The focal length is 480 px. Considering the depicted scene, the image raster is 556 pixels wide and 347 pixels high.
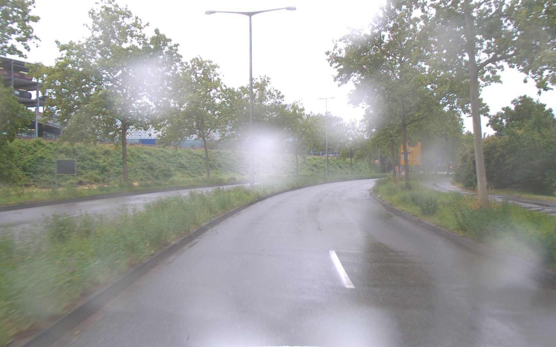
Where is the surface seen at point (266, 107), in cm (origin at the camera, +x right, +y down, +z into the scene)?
(-146, -790, 6017)

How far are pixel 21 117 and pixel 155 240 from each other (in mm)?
43982

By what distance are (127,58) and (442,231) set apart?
21.7 meters

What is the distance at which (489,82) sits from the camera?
1071 inches

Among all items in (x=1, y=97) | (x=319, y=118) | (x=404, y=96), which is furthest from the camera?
(x=319, y=118)

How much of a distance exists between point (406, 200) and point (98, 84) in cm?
2289

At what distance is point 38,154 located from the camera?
2282 inches

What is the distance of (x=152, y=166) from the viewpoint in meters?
71.7

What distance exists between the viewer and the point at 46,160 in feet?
189

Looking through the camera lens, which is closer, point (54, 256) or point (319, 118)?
point (54, 256)

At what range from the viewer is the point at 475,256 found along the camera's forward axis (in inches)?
363

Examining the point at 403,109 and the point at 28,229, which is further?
the point at 403,109

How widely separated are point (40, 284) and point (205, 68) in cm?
4328

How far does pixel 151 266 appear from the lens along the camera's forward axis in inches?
290

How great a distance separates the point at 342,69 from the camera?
27880mm

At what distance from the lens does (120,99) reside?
26320 mm

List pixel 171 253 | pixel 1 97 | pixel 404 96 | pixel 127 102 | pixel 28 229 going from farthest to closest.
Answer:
pixel 1 97 > pixel 127 102 > pixel 404 96 > pixel 171 253 > pixel 28 229

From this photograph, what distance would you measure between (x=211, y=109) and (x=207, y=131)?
19.8 feet

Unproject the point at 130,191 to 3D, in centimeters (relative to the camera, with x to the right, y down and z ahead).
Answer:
(-862, 102, 2817)

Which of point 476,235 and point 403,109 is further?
point 403,109

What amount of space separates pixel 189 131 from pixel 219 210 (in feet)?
103

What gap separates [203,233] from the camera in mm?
11693

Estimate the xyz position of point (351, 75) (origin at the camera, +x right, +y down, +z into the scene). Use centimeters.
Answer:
(480, -615, 3146)
